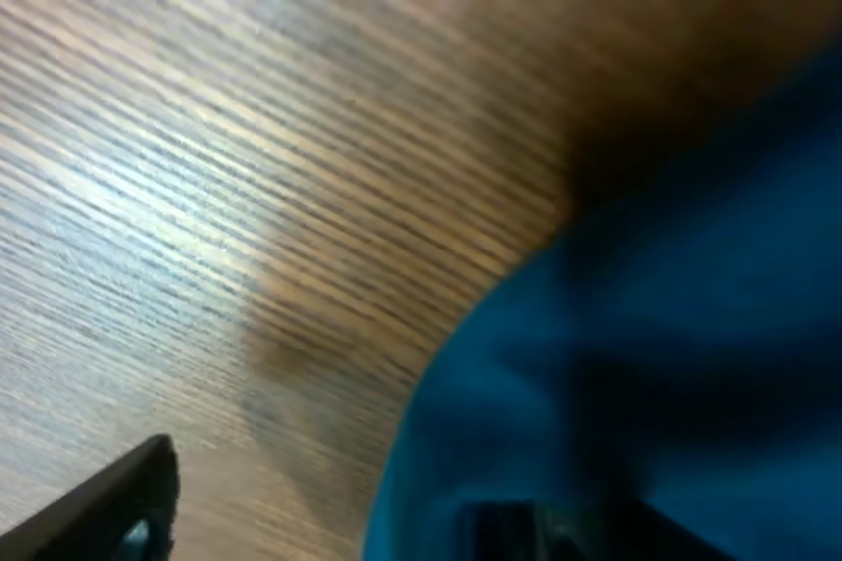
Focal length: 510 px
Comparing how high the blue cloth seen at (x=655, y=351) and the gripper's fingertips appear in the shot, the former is higher.
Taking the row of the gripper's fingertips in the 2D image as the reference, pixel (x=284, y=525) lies below it.
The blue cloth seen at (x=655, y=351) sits 57 mm from the gripper's fingertips.
